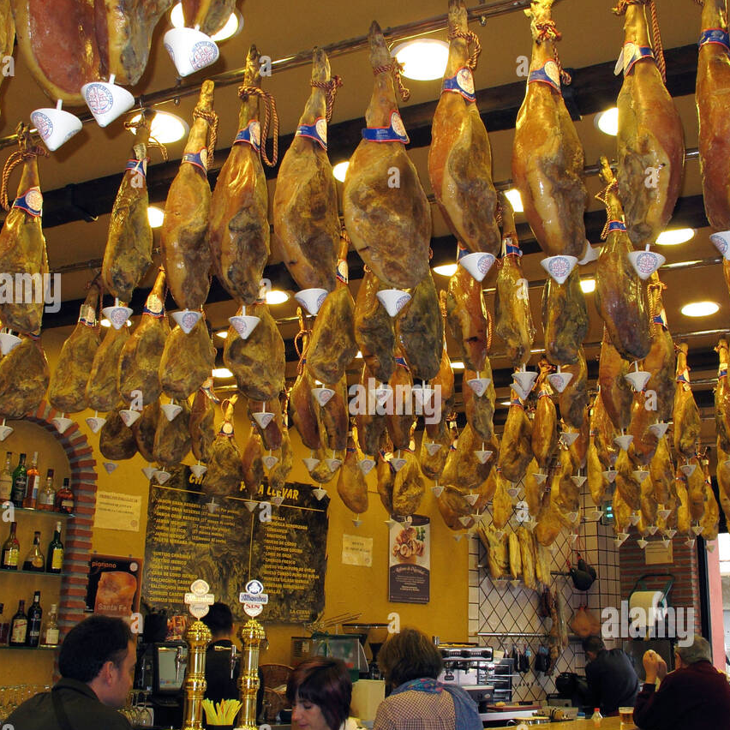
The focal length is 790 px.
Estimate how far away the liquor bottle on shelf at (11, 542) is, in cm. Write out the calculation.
Edges: (12, 522), (9, 570)
Actual size: about 36.2 cm
Size in pixels = sqrt((12 - 9)^2 + (570 - 522)^2) = 48 px
Depth = focal length * actual size / size in pixels = 790 * 36.2 / 48 = 595.8 cm
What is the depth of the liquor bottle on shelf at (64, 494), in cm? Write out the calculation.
Edges: (66, 477), (64, 514)
Actual size: about 29.4 cm
Size in pixels = sqrt((66 - 64)^2 + (514 - 477)^2) = 37 px
Depth = focal length * actual size / size in pixels = 790 * 29.4 / 37 = 627.7 cm
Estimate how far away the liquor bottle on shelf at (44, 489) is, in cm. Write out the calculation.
Edges: (49, 468), (45, 510)
Actual size: about 32.8 cm
Size in pixels = sqrt((49 - 45)^2 + (510 - 468)^2) = 42 px
Depth = focal length * actual size / size in pixels = 790 * 32.8 / 42 = 617.0 cm
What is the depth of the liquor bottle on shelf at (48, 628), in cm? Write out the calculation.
Edges: (53, 603), (49, 647)
Actual size: about 34.1 cm
Size in pixels = sqrt((53 - 49)^2 + (647 - 603)^2) = 44 px
Depth = focal length * actual size / size in pixels = 790 * 34.1 / 44 = 612.2 cm
